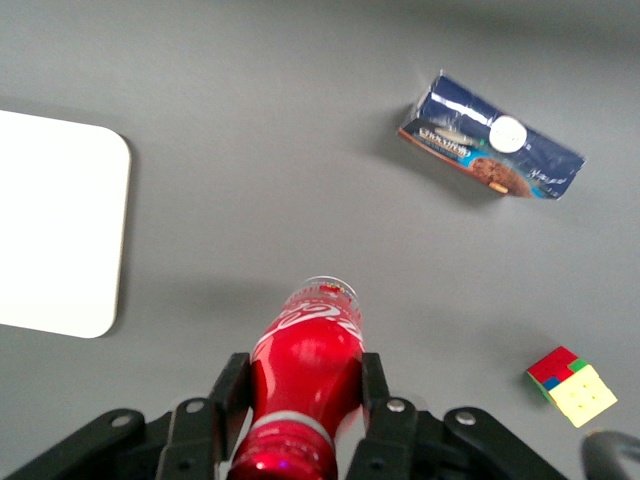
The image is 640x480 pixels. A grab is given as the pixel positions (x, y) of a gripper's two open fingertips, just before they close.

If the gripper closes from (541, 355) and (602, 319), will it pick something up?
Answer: No

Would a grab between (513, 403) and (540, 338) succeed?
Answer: No

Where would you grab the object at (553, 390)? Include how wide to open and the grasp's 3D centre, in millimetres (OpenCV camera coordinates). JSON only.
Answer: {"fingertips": [[533, 393], [601, 374]], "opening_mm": 85, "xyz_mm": [298, 177, 469]}

